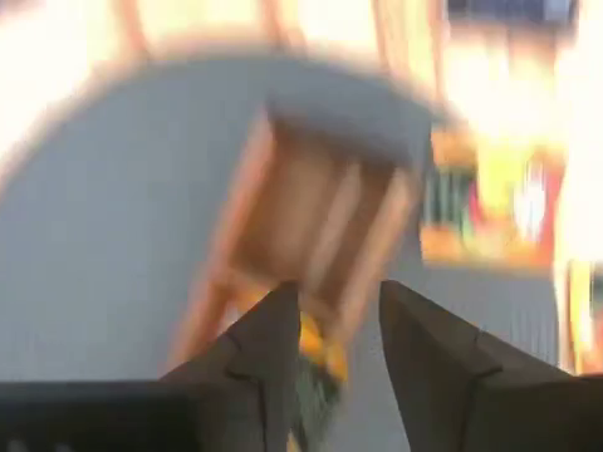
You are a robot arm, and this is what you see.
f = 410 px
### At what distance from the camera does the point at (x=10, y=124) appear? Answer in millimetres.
~249 mm.

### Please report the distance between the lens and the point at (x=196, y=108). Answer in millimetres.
~238 mm.

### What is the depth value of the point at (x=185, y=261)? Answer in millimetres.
~247 mm.

